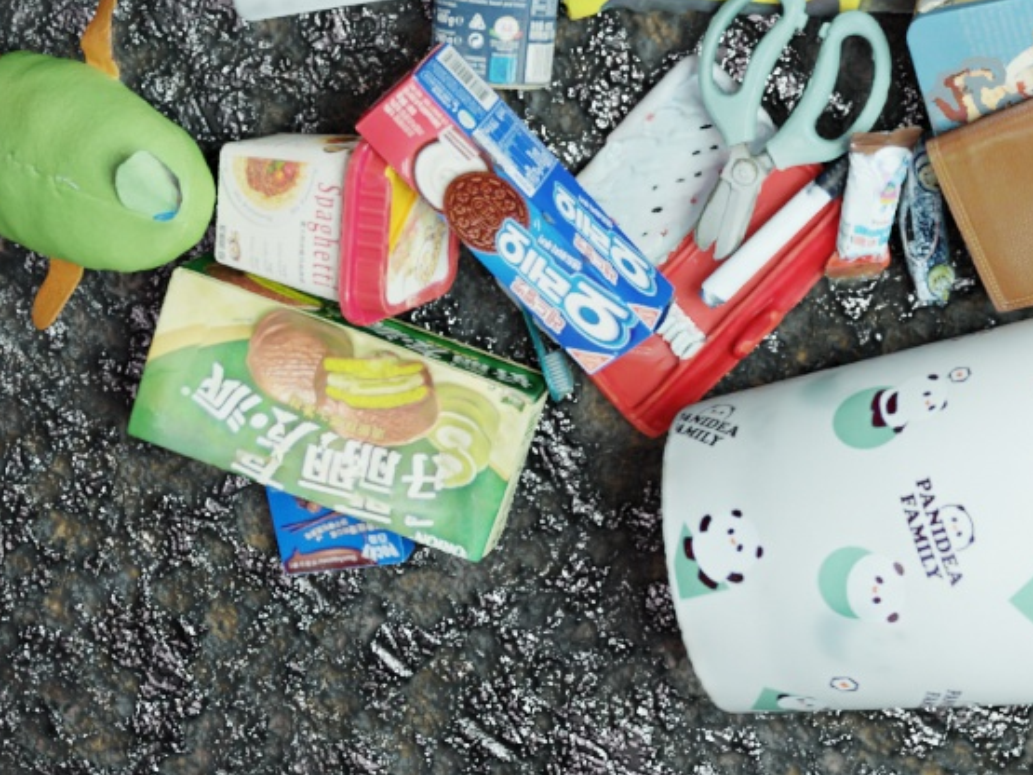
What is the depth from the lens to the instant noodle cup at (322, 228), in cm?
105.1
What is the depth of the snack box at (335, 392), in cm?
106.4
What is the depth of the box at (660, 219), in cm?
105.9
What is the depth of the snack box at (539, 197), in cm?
99.8
